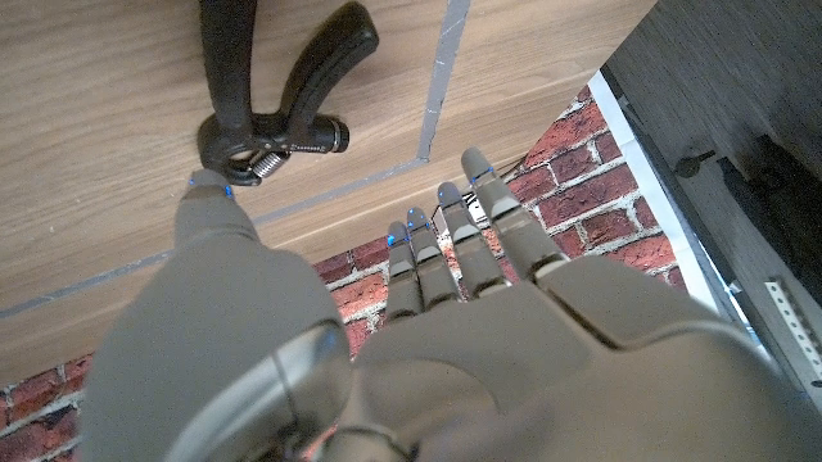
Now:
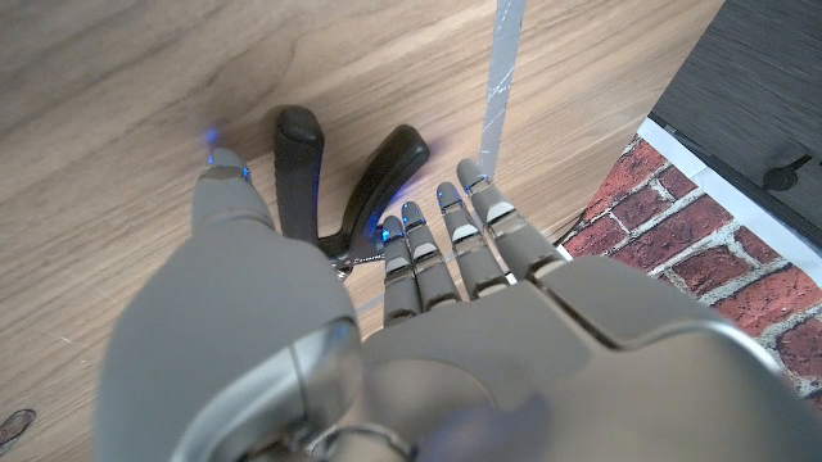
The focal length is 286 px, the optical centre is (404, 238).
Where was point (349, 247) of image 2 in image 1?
[286, 129]
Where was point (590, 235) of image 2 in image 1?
[526, 181]
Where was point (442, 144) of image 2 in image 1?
[395, 39]
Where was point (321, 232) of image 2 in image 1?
[256, 108]
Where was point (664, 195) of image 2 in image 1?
[595, 157]
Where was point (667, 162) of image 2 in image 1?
[606, 127]
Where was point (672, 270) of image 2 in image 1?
[581, 223]
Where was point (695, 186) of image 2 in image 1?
[620, 154]
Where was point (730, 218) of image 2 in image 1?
[635, 188]
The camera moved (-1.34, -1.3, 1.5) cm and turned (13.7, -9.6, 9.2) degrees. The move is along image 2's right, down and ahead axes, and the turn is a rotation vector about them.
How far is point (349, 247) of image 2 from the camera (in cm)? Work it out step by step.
Match in image 1: (286, 129)
Lens distortion: small, but non-square pixels can throw off triangulation
Estimated depth ≈ 19.6 cm
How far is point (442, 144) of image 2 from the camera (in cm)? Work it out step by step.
Match in image 1: (395, 39)
Lens distortion: small, but non-square pixels can throw off triangulation
Estimated depth ≈ 19.4 cm
